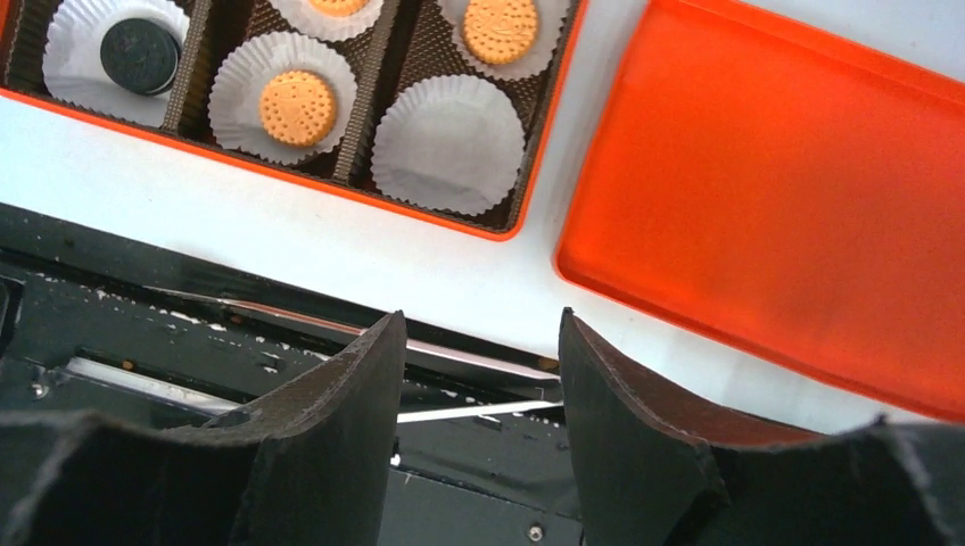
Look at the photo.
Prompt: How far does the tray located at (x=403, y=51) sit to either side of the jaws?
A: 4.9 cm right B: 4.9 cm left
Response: B

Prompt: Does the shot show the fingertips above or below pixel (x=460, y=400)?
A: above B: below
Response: A

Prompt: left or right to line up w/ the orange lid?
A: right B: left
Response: A

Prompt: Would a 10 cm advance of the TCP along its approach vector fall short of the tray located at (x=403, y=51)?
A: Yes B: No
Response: A

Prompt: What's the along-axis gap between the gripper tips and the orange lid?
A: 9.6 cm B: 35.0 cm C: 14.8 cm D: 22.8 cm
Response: C

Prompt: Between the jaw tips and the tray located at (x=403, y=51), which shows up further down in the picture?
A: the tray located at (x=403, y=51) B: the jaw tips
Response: B

